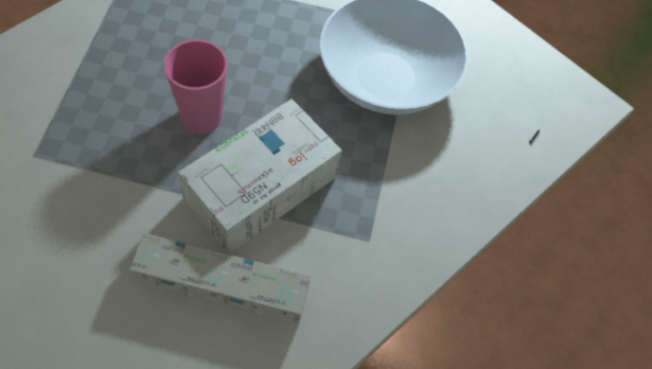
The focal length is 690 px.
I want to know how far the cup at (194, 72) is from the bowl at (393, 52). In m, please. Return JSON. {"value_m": 0.287}
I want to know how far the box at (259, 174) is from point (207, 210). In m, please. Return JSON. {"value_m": 0.072}
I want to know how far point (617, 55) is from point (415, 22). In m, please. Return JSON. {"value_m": 1.506}
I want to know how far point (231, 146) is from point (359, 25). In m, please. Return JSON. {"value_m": 0.284}
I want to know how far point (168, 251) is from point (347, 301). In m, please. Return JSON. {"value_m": 0.212}
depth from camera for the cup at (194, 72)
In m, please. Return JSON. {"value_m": 0.851}
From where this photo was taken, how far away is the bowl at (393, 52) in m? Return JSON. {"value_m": 0.966}
